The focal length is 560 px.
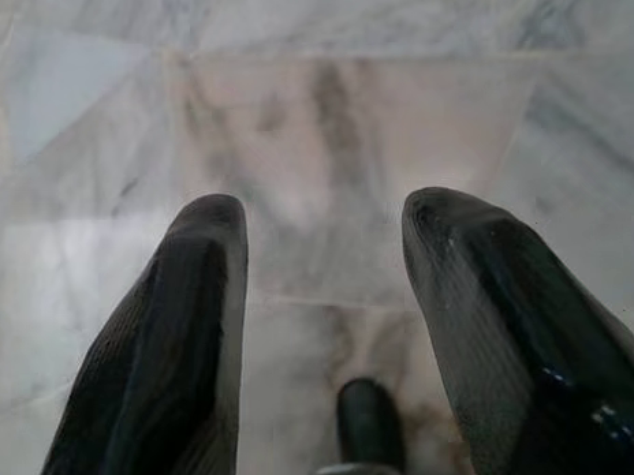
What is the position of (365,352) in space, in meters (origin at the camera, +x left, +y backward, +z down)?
(-0.056, -0.680, 0.138)

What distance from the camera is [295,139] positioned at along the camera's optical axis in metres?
0.720

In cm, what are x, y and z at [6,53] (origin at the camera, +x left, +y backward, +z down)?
(48.5, -80.9, -28.6)

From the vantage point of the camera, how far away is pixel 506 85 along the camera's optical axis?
2.271 feet

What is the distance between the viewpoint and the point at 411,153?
0.696 metres

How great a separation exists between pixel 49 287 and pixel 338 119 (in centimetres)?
45.7

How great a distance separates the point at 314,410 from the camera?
0.682 metres

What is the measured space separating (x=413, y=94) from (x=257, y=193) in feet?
0.774

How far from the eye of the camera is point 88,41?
2.583 ft

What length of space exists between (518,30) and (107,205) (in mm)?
589

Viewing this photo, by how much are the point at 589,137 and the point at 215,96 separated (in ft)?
1.555

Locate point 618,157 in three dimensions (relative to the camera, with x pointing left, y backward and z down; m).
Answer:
(-0.351, -0.670, -0.094)

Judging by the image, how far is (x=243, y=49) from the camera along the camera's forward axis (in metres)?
0.749

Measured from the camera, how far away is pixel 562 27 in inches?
27.46

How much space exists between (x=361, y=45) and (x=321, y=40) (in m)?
0.055

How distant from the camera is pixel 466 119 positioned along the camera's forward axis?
2.273 feet

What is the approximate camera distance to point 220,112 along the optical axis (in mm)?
740

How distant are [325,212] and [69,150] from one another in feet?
1.269
